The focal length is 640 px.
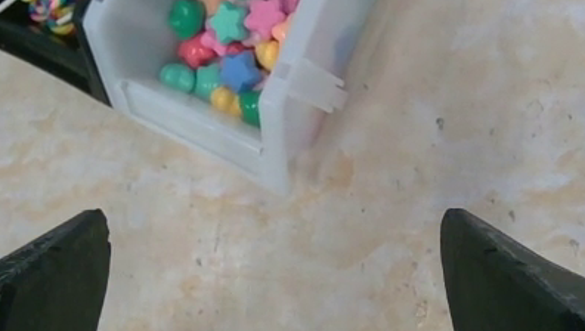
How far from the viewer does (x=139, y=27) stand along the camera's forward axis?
1.127 ft

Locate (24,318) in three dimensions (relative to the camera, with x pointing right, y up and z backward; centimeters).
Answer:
(-4.2, -2.4, -10.0)

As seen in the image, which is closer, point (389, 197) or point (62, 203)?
point (389, 197)

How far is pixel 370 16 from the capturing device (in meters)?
0.342

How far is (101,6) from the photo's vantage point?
31.8 centimetres

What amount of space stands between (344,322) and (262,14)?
167 millimetres

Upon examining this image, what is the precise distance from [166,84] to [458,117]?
16.4 cm

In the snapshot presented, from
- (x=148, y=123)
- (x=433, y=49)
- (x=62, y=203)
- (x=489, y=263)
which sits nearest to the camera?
(x=489, y=263)

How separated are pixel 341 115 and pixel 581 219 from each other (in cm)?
12.8

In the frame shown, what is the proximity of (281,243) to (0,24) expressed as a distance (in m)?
0.223

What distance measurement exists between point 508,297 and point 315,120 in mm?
231

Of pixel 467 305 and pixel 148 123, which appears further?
pixel 148 123

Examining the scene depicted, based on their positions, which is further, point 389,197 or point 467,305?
point 389,197

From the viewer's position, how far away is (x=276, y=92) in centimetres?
27.5

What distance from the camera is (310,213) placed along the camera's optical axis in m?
0.347

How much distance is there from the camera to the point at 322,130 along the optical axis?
0.348m

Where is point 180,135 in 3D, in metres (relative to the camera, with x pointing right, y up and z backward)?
(-0.060, 0.016, -0.342)

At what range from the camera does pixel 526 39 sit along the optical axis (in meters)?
0.308

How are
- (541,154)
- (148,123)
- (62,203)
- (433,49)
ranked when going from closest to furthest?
(541,154) < (433,49) < (148,123) < (62,203)

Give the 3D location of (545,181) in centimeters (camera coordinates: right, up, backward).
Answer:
(11.9, -0.7, -30.0)

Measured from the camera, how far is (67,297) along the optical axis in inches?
4.68

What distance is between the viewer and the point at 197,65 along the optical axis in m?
0.369

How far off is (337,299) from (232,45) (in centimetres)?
14.8
